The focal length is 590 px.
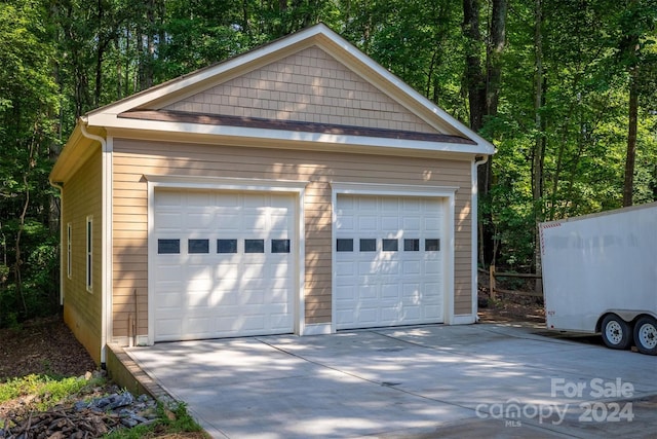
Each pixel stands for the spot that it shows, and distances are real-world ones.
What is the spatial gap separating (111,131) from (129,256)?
1965 mm

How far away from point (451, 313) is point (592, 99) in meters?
8.82

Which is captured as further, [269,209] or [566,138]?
[566,138]

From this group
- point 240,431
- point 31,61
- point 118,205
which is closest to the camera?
point 240,431

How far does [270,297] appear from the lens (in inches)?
411

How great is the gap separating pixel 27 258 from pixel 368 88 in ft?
45.6

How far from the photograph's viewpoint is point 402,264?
456 inches

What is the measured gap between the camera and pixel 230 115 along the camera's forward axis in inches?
403

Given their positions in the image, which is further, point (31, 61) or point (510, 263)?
point (510, 263)

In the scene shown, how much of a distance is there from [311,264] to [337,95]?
10.6ft

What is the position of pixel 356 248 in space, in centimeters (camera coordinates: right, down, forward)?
(54, 55, 1118)

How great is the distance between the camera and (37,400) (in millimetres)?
7797

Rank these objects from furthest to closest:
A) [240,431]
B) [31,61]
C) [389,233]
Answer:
[31,61] → [389,233] → [240,431]

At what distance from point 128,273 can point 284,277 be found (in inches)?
107

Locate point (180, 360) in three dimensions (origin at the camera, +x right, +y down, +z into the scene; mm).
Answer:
(-2092, 1984, 8297)

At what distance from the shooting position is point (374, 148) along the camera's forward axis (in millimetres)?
10945

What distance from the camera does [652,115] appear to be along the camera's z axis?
65.2ft

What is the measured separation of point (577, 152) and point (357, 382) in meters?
16.2

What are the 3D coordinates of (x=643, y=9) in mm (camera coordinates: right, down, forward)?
(6741, -4487, 12602)

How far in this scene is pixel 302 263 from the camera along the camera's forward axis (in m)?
10.5

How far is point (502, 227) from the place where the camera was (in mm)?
20469

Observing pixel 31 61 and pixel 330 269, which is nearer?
pixel 330 269

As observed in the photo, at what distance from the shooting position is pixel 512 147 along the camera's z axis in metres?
17.0
